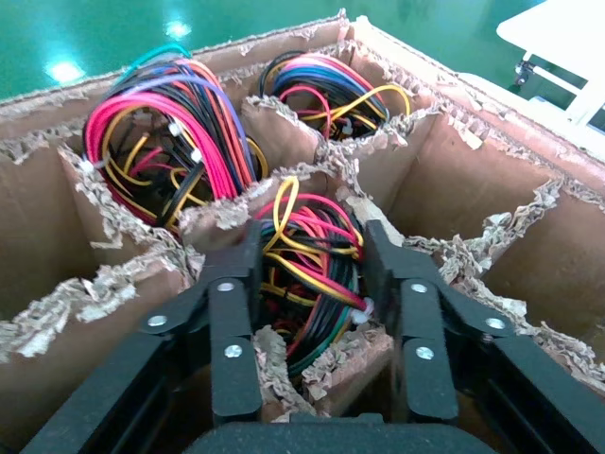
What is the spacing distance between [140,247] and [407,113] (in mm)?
190

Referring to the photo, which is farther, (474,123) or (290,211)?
(474,123)

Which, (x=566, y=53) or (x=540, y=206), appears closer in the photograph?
(x=540, y=206)

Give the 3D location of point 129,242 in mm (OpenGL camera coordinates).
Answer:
(-77, -7, -180)

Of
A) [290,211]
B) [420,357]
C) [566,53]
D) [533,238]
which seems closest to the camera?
[420,357]

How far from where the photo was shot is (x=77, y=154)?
212mm

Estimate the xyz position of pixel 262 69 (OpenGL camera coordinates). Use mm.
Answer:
(-27, 103, -269)

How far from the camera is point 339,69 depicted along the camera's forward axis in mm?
258

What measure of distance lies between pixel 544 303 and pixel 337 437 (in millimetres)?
241

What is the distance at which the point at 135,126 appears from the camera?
0.739 ft

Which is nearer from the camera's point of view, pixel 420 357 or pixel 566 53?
pixel 420 357

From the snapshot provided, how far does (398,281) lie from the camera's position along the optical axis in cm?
12.1

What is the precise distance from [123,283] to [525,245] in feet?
0.74

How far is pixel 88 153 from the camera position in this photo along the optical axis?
20.4 cm

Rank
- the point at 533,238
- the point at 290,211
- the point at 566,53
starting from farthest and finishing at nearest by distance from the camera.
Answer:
the point at 566,53
the point at 533,238
the point at 290,211

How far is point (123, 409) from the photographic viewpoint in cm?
8.3

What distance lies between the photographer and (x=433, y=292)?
113mm

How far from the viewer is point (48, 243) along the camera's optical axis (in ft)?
0.76

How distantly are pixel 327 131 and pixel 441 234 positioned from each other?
114 millimetres

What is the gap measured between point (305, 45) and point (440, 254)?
0.18 meters

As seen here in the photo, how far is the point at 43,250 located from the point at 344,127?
0.19 metres

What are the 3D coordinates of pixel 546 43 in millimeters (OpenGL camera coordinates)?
(643, 482, -1097)

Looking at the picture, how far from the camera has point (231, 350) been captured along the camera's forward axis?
9.1 centimetres
